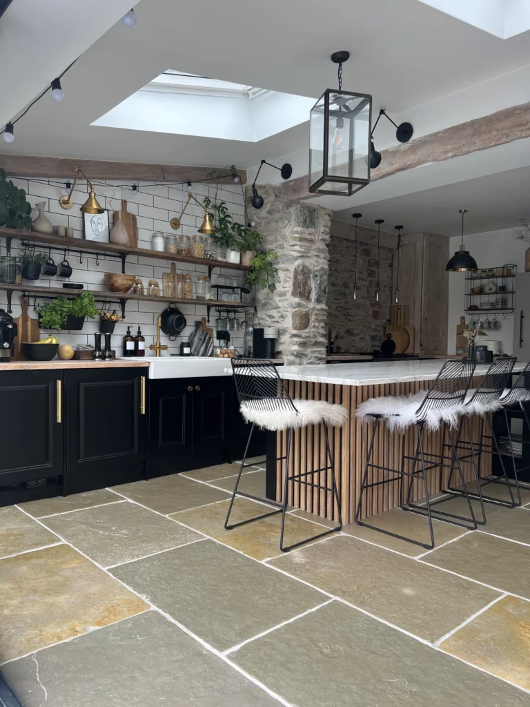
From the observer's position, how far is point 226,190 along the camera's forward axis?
18.6ft

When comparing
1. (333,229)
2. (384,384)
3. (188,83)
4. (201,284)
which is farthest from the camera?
(333,229)

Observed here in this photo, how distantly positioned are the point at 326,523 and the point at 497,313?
5.68 metres

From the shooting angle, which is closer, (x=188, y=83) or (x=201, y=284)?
(x=188, y=83)

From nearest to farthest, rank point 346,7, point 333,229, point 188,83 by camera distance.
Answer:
point 346,7 < point 188,83 < point 333,229

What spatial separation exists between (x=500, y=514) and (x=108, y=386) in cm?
282

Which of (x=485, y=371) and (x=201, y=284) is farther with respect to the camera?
(x=201, y=284)

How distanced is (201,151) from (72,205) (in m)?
1.21

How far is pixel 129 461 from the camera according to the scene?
413 centimetres

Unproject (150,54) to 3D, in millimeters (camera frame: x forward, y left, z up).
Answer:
(3102, 656, 1709)

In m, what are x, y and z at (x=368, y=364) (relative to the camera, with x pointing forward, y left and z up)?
(4.39, -0.83, -0.09)

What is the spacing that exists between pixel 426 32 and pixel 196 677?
325 centimetres

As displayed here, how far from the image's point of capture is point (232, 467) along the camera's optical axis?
4.68 m

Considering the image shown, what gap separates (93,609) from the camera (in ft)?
7.26

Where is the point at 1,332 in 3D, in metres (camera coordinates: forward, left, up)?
(3.67, 1.78, 0.14)

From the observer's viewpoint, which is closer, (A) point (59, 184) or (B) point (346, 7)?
(B) point (346, 7)

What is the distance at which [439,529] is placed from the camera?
126 inches

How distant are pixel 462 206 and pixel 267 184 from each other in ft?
8.54

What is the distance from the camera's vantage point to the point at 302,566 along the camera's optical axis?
2.66 meters

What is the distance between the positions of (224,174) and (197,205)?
0.41 metres

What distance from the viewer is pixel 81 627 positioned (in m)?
2.08

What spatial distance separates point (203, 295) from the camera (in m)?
5.44

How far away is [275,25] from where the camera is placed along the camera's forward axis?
2.91 meters
